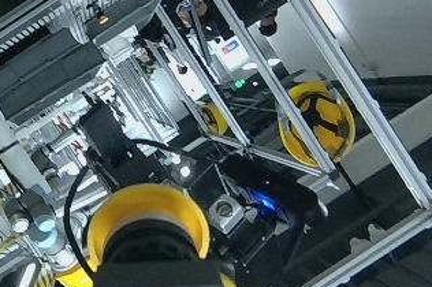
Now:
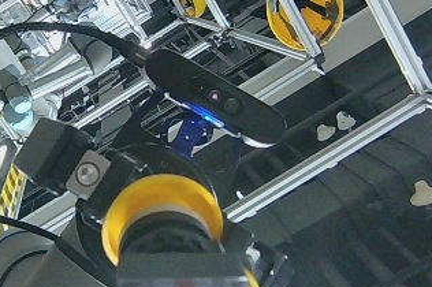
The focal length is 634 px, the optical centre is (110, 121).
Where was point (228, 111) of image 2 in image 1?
moved
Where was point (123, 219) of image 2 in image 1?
moved
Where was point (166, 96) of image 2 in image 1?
moved
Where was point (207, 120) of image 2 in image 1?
moved
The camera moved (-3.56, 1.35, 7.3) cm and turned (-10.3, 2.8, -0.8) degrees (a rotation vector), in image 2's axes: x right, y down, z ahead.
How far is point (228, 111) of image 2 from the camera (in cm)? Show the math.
Match in image 1: it moved, so can't triangulate
Depth by eye ~ 36.2 cm
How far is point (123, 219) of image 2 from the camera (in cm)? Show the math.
Match in image 1: it moved, so can't triangulate
Depth by eye ~ 28.9 cm
